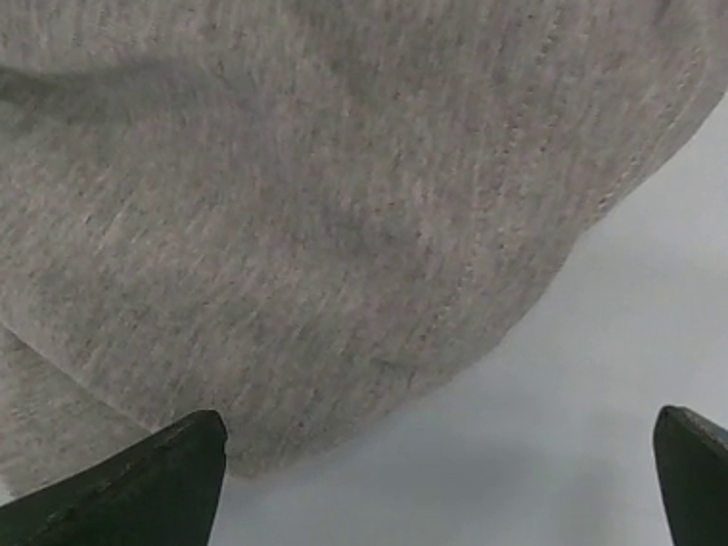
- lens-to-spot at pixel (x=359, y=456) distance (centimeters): 17.8
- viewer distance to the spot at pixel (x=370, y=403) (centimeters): 16.9
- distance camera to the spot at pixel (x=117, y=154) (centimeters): 17.0
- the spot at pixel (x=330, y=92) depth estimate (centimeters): 15.6
